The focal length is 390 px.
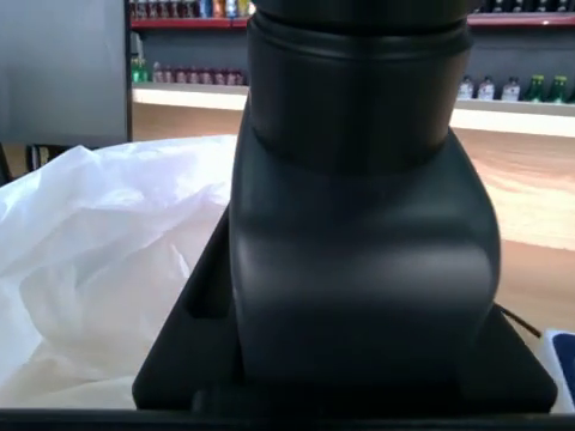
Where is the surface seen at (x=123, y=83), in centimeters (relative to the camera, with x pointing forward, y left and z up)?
(52.3, 21.6, 17.6)

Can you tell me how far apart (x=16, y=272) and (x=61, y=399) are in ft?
0.299

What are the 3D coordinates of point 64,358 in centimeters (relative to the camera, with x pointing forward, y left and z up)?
(28.0, 15.8, -10.2)

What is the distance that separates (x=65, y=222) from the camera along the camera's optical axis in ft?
0.737

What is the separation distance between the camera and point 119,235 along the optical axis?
23.2cm

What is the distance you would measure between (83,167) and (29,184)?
0.094 feet

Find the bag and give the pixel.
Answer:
(68, 263)

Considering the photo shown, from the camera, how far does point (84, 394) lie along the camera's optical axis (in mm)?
264

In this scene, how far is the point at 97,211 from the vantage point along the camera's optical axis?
0.224 meters

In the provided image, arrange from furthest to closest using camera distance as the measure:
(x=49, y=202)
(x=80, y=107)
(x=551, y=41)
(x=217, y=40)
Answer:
(x=217, y=40) > (x=551, y=41) > (x=80, y=107) > (x=49, y=202)

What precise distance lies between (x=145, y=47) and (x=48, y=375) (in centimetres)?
251.0

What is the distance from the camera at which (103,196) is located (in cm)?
22.4

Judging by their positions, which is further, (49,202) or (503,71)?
(503,71)

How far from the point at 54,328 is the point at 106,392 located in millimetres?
64

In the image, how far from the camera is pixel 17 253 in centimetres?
22.6

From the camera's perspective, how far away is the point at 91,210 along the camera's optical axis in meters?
0.224

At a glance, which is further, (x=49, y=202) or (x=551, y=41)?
(x=551, y=41)

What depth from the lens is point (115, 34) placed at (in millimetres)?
510

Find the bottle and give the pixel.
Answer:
(512, 90)
